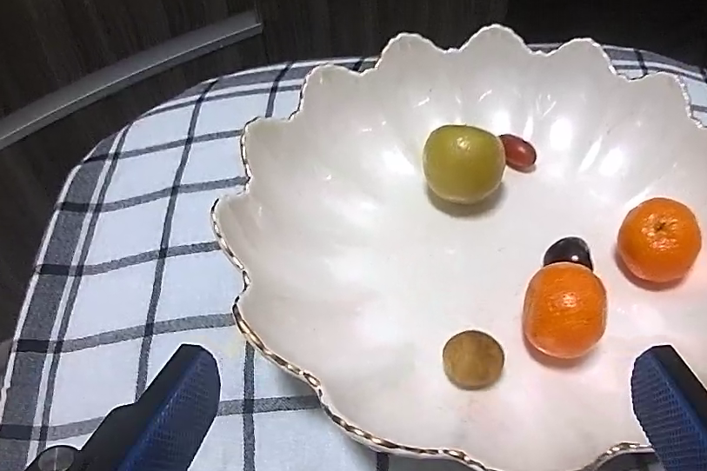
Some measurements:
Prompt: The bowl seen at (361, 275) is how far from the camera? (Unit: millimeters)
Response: 284 millimeters

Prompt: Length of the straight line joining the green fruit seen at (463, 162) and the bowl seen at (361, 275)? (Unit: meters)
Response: 0.083 meters

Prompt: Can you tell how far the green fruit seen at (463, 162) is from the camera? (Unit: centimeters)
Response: 29.0 centimeters

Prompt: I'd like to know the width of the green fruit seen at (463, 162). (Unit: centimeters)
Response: 4.5 centimeters

